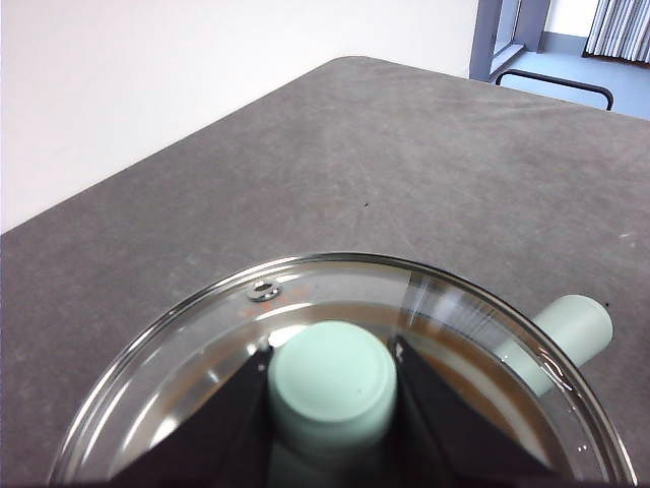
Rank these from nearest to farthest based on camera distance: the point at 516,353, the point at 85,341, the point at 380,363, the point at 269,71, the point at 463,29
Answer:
the point at 380,363 → the point at 516,353 → the point at 85,341 → the point at 269,71 → the point at 463,29

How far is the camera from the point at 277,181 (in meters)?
0.557

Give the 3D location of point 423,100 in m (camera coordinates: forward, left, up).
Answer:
(0.722, -0.141, 0.226)

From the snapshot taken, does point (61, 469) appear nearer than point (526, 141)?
Yes

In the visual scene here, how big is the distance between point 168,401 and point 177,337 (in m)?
0.022

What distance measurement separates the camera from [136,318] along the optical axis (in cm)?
39.8

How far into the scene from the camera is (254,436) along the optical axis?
0.088 m

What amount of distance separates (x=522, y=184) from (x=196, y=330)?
471 millimetres

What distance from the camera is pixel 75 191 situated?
54.1cm

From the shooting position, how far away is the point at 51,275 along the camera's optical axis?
44.3 centimetres

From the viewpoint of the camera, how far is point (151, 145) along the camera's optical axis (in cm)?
60.4

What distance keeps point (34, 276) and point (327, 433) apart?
45.1cm

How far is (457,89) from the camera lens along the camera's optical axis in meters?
0.746

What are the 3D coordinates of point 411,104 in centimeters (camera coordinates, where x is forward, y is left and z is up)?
(71.1, -12.2, 21.6)

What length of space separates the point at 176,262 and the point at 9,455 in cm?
20.0

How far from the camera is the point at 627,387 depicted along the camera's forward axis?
1.106 ft

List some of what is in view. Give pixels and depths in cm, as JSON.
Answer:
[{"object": "small steam vent", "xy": [263, 292], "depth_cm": 17.4}, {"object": "grey table", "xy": [405, 173], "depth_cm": 56.4}]

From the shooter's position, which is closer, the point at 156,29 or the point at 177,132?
the point at 156,29
